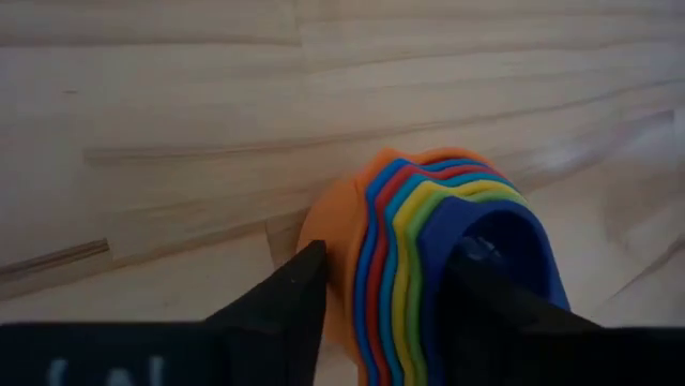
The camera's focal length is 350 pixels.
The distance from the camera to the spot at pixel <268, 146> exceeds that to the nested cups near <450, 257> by 4 cm.
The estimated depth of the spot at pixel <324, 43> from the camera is 14 cm.
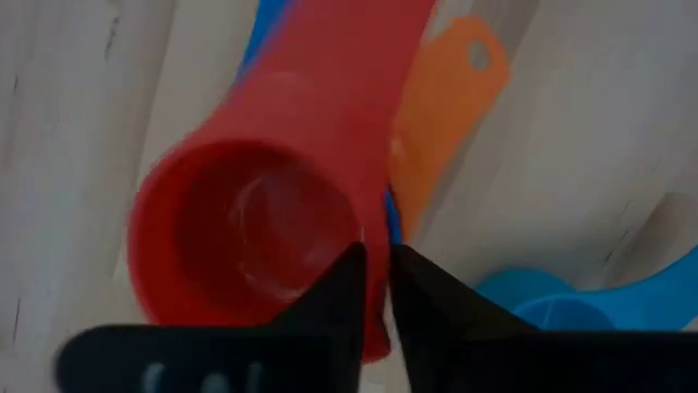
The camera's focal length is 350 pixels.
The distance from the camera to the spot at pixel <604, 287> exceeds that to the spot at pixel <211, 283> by 8 cm.
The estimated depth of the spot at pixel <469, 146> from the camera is 17 cm.
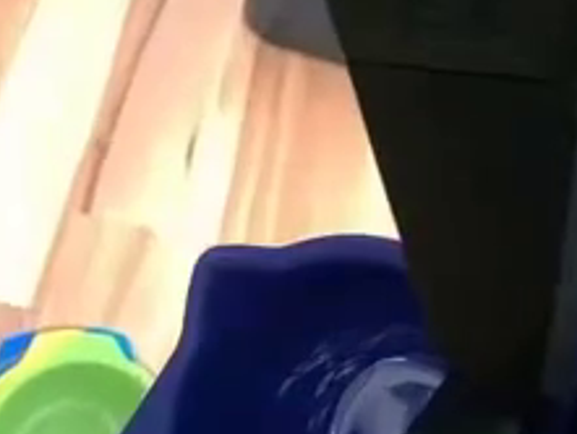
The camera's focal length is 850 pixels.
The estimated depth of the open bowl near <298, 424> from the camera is 11 cm.
